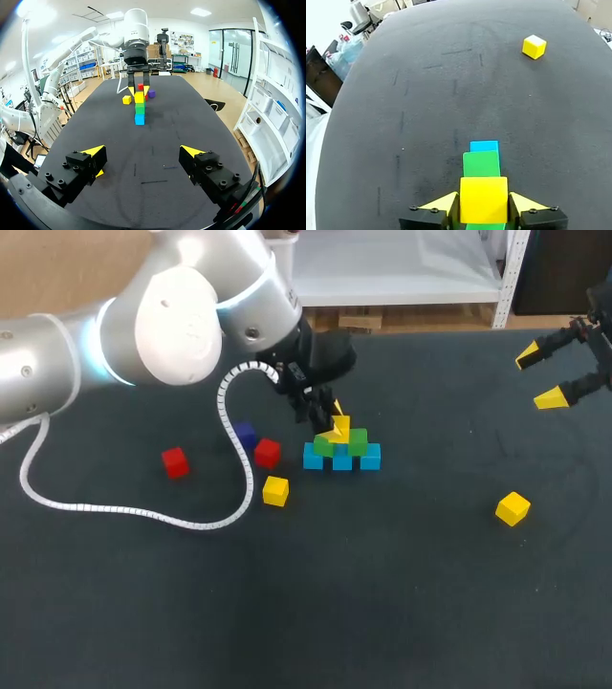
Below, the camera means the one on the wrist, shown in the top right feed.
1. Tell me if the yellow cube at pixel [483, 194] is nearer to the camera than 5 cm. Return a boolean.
false
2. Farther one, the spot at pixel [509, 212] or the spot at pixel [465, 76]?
Looks like the spot at pixel [465, 76].
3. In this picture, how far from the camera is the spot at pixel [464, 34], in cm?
Estimated at 34.2 cm.
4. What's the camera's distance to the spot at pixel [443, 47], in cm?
It's 32.8 cm away.
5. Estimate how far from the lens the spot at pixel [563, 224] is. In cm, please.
About 5.6 cm from the camera.
